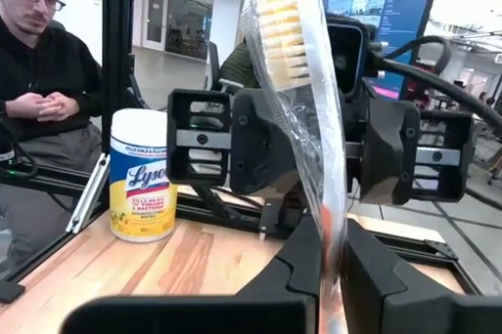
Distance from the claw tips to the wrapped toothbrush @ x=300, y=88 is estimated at 1.9 in.
